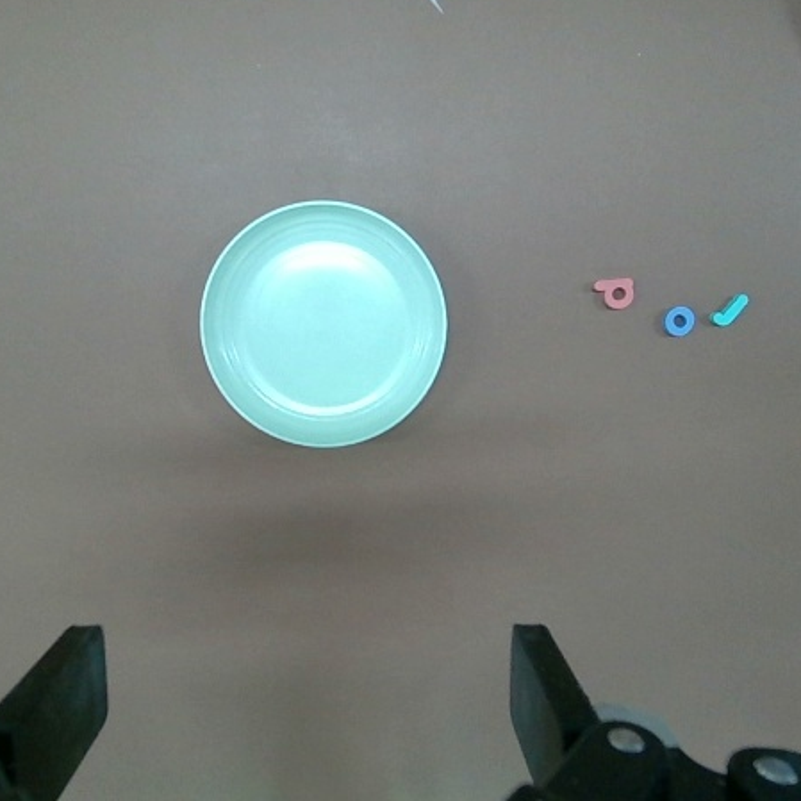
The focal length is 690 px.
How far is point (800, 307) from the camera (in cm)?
58.1
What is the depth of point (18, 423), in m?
0.588
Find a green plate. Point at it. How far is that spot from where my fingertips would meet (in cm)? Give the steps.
Where the fingertips would meet: pixel (310, 642), depth ≈ 16.4 cm
Green plate: pixel (322, 305), depth ≈ 57.2 cm
Ahead = object depth − fingertip depth = 57.2 − 16.4 = 40.8 cm
Right of the fingertips ≈ -1.6 cm
Down from the fingertips ≈ -12.4 cm
Total distance = √(ahead² + right² + down²) = √(40.8² + (-1.6)² + (-12.4)²) = 42.7 cm
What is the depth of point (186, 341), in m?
0.580
